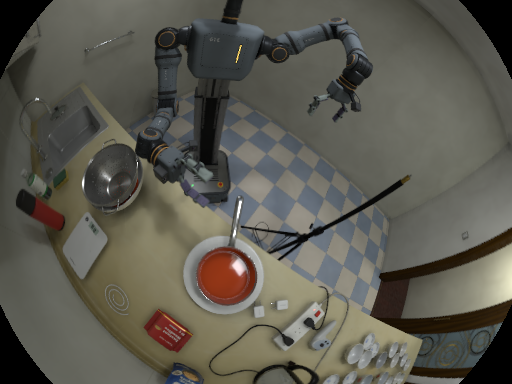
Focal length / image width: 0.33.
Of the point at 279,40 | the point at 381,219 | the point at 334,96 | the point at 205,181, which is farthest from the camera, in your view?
the point at 381,219

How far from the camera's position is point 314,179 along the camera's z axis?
2.050 metres

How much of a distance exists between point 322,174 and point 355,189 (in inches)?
25.33

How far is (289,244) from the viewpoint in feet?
3.266

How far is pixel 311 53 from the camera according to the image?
135.6cm

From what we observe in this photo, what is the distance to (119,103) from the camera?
1259 millimetres

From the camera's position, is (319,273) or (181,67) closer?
(319,273)

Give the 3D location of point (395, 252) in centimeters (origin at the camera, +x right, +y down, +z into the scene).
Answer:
(197.1, 85.5, 169.6)

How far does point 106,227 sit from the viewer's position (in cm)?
44.4

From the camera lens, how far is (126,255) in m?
0.435

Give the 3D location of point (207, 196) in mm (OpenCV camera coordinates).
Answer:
(-394, 37, 1331)

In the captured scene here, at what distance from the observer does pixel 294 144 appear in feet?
7.338

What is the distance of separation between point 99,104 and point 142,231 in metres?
0.958

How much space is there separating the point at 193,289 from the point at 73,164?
2.729 feet

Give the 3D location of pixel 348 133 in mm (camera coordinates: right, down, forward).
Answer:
(1169, -739, 1820)

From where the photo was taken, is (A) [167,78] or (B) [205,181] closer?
(B) [205,181]

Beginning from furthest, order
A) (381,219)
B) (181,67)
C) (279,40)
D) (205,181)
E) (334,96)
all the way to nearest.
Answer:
(381,219)
(181,67)
(279,40)
(334,96)
(205,181)

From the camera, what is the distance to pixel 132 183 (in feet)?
1.425

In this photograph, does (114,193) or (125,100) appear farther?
(125,100)

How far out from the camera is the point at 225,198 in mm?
1526

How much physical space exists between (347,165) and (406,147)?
0.909 metres

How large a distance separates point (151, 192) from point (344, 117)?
6.809 ft

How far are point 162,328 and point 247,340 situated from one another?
0.943ft
